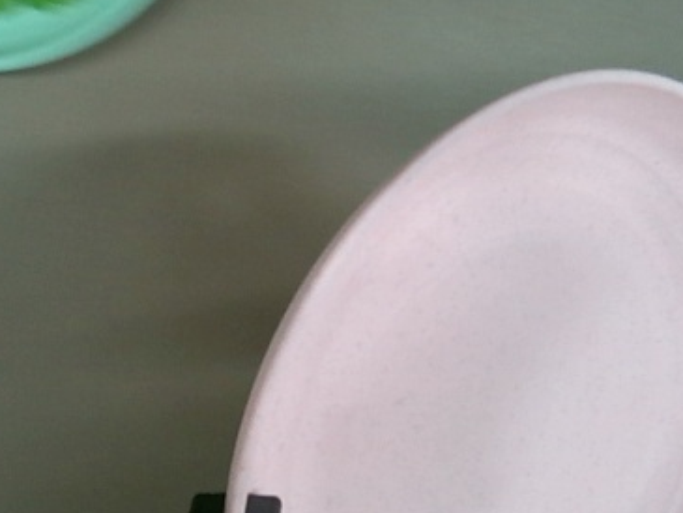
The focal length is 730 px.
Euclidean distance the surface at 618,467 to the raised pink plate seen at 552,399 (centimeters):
3.6
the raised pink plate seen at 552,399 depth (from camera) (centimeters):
20.1
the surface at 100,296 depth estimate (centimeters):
30.6
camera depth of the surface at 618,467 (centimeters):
21.7
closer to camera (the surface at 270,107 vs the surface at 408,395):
surface at 408,395
